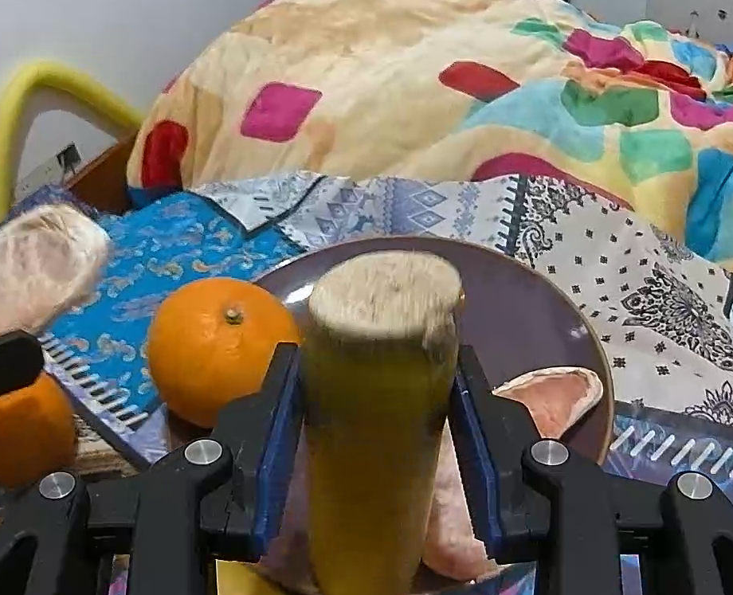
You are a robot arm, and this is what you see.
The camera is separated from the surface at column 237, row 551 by 3 inches.
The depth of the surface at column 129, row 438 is 9 inches.
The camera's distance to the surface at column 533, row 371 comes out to 8 inches.
